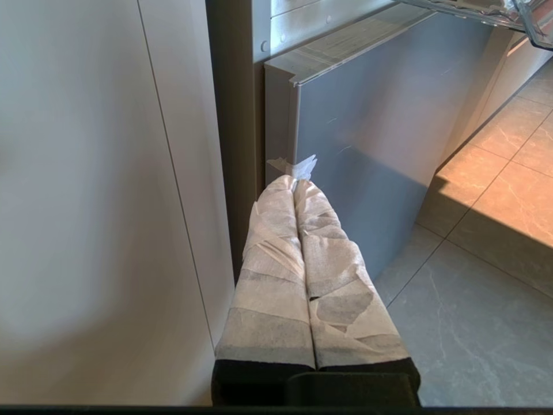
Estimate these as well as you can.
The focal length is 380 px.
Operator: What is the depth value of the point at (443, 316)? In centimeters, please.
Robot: I'd estimate 105.1 cm.
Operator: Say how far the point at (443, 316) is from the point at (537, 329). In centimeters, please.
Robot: roughly 24.5 cm
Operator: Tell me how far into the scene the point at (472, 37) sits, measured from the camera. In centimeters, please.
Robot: 67.0 cm from the camera.
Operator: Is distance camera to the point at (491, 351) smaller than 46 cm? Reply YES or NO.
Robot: NO
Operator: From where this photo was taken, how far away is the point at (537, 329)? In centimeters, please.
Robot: 103.3 cm, roughly.
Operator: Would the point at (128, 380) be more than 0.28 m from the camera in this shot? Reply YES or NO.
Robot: YES
